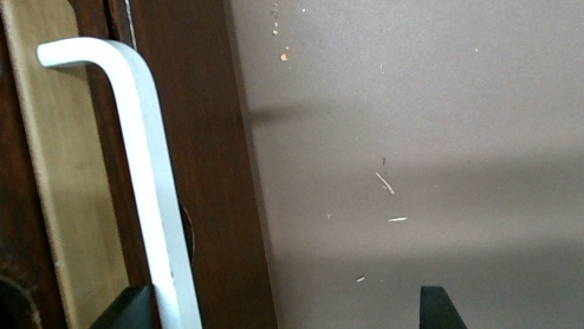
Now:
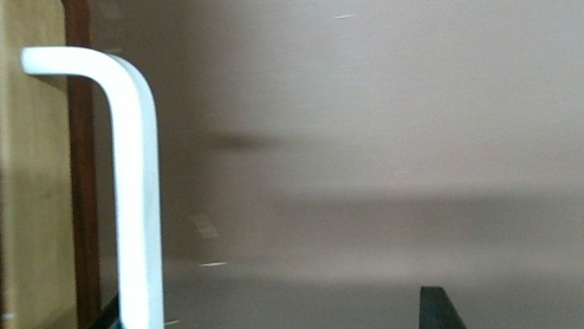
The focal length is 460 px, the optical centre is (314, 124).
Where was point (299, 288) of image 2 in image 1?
[484, 236]
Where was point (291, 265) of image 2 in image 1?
[473, 214]
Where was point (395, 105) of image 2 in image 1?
[570, 37]
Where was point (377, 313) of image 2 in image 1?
[571, 254]
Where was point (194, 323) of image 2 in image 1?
[379, 280]
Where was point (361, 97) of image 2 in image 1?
[531, 34]
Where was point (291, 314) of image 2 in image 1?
[478, 263]
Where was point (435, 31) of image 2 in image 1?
out of view
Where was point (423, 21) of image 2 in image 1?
out of view
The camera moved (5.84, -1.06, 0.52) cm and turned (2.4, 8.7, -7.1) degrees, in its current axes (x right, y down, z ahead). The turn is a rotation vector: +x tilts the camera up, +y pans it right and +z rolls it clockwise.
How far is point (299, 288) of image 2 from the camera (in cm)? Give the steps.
In image 1: (484, 236)
Lens distortion: small
Corrected for the turn = (484, 236) rotated by (-2.4, -8.7, 7.1) degrees = (394, 267)
Disparity in x = 394 - 299 = 95 px
Pixels from centre = 394 - 314 = 80 px
Depth = (focal length * move right - pixels from centre * move ahead) / disparity = (460 * 5.84 - 80 * 0.52) / 95 = (2686.4 - 41.6) / 95 = 2644.8 / 95 = 27.8 cm
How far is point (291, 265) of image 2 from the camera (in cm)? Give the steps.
In image 1: (473, 214)
Lens distortion: small
Corrected for the turn = (473, 214) rotated by (-2.4, -8.7, 7.1) degrees = (386, 245)
Disparity in x = 386 - 291 = 95 px
Pixels from centre = 386 - 314 = 72 px
Depth = (focal length * move right - pixels from centre * move ahead) / disparity = (460 * 5.84 - 72 * 0.52) / 95 = (2686.4 - 37.44) / 95 = 2648.96 / 95 = 27.9 cm
